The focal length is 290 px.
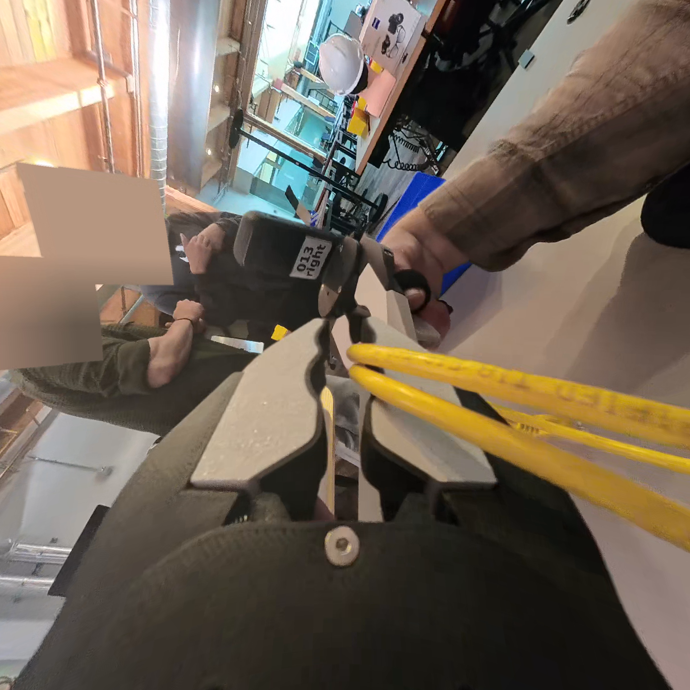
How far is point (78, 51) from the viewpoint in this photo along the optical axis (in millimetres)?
2898

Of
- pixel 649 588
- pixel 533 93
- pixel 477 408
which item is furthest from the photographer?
pixel 533 93

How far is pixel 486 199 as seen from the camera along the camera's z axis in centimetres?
23.5

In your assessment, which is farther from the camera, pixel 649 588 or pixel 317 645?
pixel 649 588

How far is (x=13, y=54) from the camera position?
234.5 centimetres

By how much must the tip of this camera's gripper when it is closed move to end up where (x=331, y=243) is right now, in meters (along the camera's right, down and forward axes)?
(-0.013, -0.079, 0.113)

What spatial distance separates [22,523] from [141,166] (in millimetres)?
4223

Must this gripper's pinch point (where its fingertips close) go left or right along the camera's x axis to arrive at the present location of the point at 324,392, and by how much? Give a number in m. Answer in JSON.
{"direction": "left", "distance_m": 0.031}

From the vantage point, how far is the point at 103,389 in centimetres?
77.6

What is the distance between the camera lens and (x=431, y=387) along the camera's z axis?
0.087 m

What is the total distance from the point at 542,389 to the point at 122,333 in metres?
1.067

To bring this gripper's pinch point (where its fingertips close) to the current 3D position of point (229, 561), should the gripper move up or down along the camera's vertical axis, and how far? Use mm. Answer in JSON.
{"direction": "down", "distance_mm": 46}

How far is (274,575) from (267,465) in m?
0.023

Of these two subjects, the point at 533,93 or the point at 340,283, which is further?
the point at 533,93

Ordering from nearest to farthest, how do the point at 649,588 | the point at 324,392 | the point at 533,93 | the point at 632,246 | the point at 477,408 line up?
1. the point at 477,408
2. the point at 649,588
3. the point at 632,246
4. the point at 324,392
5. the point at 533,93

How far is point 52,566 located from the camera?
2.937 metres

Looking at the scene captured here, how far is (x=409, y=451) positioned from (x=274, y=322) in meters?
1.531

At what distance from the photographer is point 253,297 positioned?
56.85 inches

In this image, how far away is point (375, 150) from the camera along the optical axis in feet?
5.516

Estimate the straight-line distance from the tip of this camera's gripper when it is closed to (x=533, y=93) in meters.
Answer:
0.608

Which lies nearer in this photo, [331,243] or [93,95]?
[331,243]

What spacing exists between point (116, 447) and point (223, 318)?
3664 millimetres

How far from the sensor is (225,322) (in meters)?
1.399

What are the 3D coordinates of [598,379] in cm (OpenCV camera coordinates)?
(22.5, 3.1, 25.7)

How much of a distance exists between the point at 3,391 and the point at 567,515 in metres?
3.705

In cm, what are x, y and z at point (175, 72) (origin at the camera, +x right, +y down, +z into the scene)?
(-193.6, -311.0, 330.7)

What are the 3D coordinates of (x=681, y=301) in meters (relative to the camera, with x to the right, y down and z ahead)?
(0.260, -0.034, 0.224)
